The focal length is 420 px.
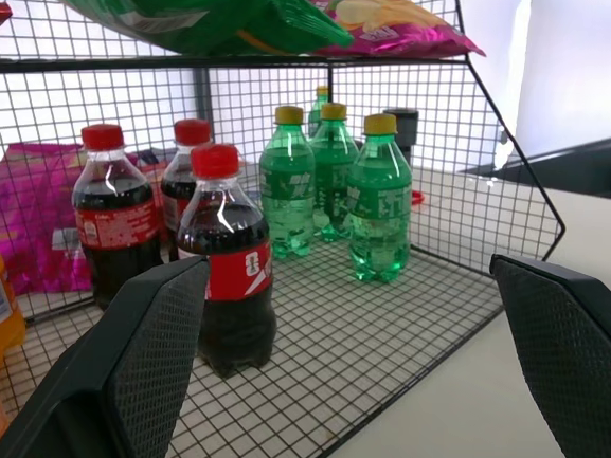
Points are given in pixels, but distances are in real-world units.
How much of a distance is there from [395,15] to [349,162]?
0.170 m

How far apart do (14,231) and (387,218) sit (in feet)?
1.156

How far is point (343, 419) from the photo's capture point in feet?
0.830

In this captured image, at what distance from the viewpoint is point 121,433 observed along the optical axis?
0.061 meters

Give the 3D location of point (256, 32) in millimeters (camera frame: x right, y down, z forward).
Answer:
(-29, -116, 244)

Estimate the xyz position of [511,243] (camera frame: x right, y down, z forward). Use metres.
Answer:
(0.245, 0.018, 0.487)

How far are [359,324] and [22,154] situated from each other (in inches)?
16.19

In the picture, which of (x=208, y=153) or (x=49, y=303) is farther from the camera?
(x=49, y=303)

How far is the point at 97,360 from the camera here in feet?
0.201

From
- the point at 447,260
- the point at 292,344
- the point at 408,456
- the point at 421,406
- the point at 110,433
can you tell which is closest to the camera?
the point at 110,433

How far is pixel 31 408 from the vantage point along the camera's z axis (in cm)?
5.6

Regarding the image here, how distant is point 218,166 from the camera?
250 mm

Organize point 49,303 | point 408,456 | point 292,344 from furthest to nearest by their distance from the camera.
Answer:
point 49,303
point 292,344
point 408,456

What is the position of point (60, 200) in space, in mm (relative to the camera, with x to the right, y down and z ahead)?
(-244, -29, 415)

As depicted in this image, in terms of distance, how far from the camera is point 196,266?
0.092 meters

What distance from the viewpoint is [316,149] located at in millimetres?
463

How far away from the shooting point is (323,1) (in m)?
0.340

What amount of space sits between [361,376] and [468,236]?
28.8 cm

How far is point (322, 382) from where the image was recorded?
0.283m

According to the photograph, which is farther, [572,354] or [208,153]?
[208,153]

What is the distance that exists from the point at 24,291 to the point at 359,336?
1.027ft

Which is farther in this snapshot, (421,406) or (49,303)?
(49,303)

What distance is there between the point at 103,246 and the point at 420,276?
0.291 metres
